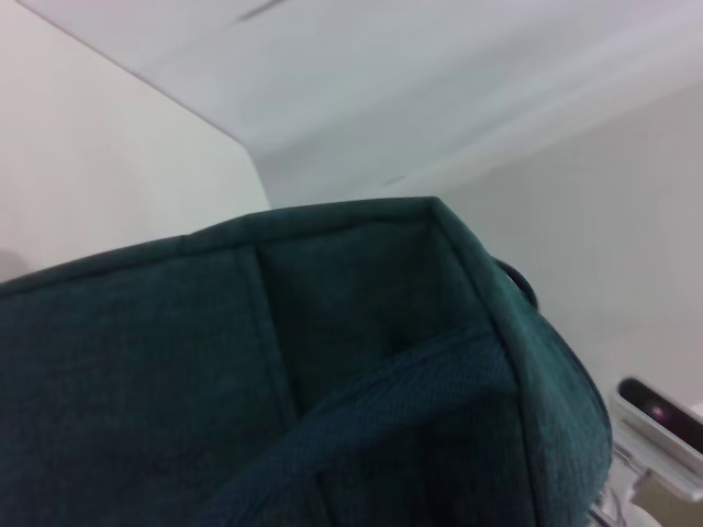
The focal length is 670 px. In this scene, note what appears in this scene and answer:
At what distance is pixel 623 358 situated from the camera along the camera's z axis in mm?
1574

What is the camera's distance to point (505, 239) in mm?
1587

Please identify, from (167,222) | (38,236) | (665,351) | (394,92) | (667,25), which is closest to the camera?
(38,236)

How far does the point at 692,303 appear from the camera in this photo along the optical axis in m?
1.541

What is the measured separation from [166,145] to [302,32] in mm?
152

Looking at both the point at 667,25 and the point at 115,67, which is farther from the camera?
the point at 667,25

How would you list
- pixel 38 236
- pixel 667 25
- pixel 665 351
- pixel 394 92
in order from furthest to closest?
pixel 665 351 > pixel 667 25 > pixel 394 92 > pixel 38 236

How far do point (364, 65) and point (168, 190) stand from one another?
0.888 feet

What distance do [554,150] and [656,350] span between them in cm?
51.9

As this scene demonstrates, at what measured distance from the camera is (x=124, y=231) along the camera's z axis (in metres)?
0.433

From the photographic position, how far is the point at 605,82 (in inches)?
45.30

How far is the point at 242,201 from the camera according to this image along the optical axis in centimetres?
71.3

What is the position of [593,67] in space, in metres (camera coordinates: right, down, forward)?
(0.378, -0.303, 1.025)

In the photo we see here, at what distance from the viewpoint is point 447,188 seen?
1560 mm

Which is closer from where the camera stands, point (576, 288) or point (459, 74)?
point (459, 74)

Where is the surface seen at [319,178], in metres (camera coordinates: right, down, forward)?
(-0.040, -0.139, 1.048)

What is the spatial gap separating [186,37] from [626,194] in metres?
1.289

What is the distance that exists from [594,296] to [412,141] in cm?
76.9

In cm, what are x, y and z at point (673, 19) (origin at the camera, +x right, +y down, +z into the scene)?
(45.9, -34.5, 94.0)

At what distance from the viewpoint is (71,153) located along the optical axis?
41.0 cm

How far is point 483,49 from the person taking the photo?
2.545 ft

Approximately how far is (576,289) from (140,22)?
1.315 metres

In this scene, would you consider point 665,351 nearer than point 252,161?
No
